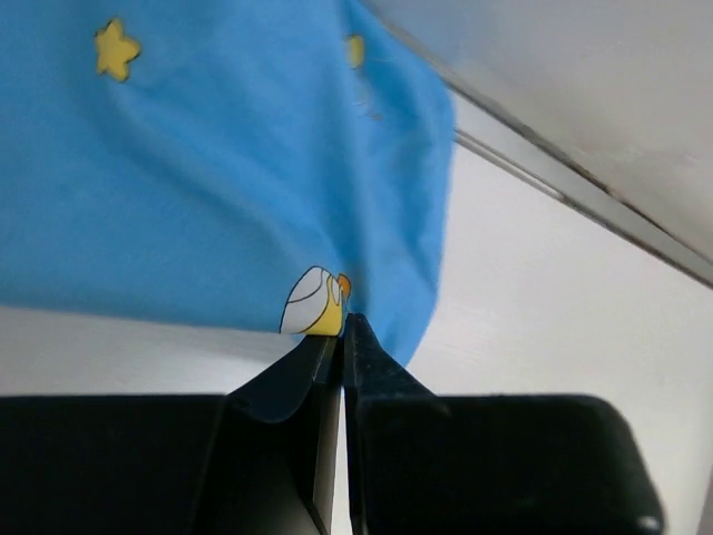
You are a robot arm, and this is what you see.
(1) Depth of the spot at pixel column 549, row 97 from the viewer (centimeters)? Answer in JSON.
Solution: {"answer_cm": 24.7}
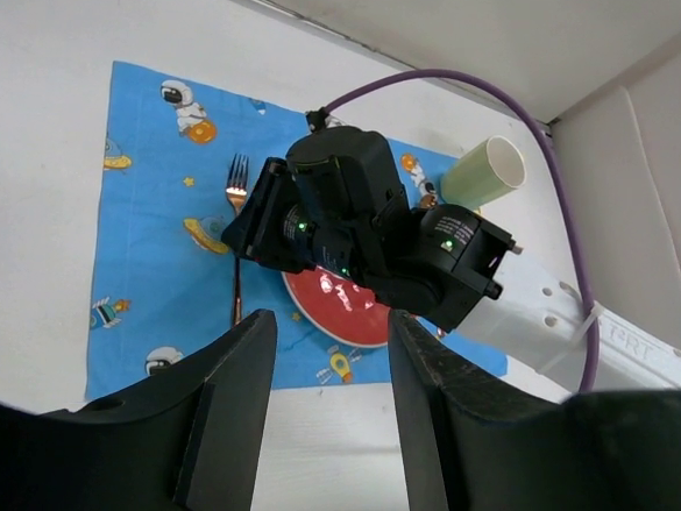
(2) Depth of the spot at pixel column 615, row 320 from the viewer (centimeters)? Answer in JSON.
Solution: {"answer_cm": 30.5}
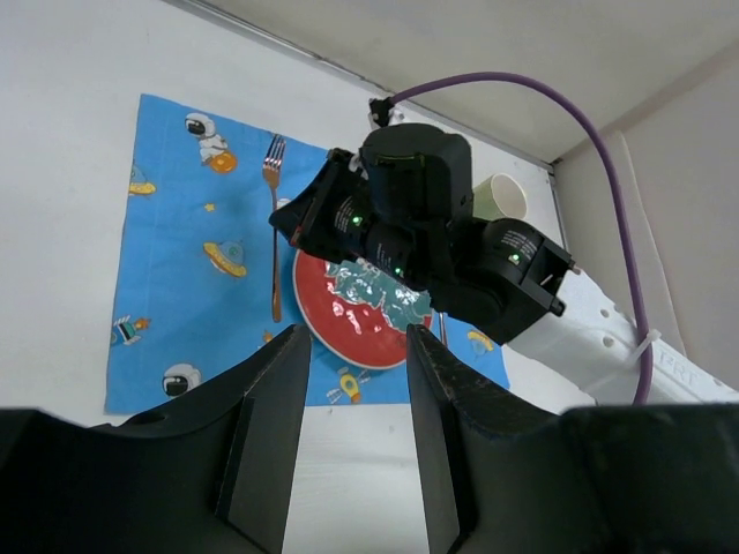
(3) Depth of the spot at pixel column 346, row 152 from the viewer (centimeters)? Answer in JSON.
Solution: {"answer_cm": 39.6}
